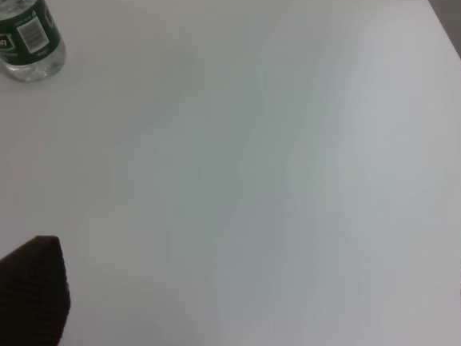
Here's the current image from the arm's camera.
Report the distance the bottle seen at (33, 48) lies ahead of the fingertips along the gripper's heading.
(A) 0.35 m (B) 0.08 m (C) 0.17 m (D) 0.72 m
A
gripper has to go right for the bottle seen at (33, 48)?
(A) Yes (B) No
B
